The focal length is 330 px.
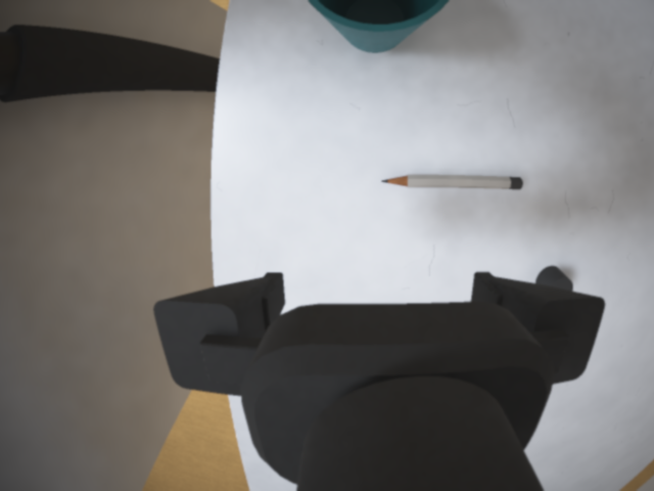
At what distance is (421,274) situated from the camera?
261 millimetres

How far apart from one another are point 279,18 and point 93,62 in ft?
0.996

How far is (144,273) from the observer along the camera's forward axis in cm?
66.1

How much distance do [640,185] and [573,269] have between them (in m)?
0.107

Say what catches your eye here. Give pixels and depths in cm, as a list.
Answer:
- pencil (458, 181): 21.8 cm
- cap (554, 278): 22.6 cm

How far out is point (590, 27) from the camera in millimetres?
157

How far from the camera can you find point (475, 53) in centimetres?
18.8

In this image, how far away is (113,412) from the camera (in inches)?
21.16

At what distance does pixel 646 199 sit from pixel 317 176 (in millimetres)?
309

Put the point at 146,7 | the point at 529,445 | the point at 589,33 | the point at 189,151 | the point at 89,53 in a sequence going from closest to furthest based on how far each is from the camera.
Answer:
the point at 589,33 → the point at 89,53 → the point at 529,445 → the point at 146,7 → the point at 189,151

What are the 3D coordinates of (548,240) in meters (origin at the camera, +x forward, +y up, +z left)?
(0.234, 0.004, -0.187)

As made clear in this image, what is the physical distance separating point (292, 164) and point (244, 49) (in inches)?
3.77

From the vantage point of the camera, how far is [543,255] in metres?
0.240

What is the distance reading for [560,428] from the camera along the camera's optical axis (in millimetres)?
334

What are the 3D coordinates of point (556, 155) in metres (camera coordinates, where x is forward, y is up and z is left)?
(0.206, 0.071, -0.178)

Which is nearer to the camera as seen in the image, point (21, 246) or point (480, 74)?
point (480, 74)

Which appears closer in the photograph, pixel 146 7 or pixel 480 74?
pixel 480 74

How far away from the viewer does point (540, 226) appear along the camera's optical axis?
0.231m
